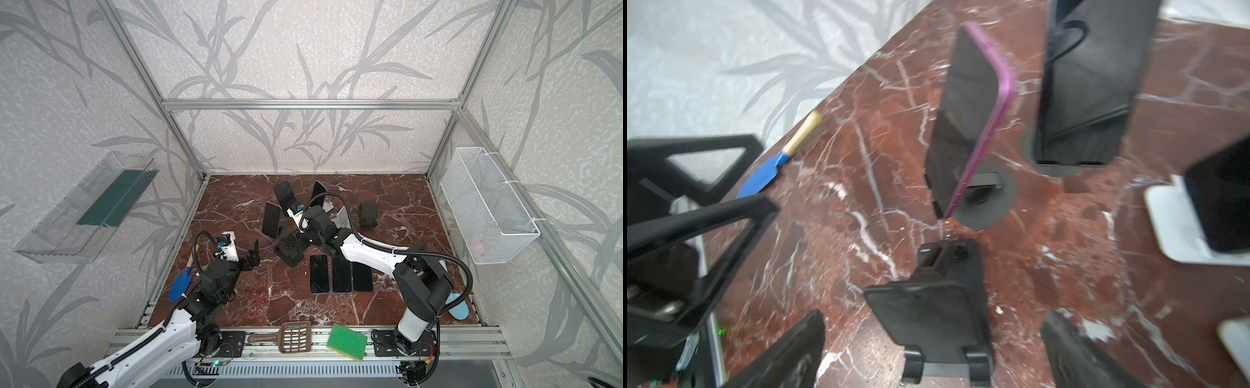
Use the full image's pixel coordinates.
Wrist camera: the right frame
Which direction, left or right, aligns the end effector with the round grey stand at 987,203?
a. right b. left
a
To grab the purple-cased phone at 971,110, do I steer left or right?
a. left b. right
b
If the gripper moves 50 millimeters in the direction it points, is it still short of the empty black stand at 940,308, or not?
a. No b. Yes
a
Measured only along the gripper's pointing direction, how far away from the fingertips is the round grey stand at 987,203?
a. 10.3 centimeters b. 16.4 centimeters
b
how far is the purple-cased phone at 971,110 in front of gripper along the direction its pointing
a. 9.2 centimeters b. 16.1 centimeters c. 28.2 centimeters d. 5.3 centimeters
a
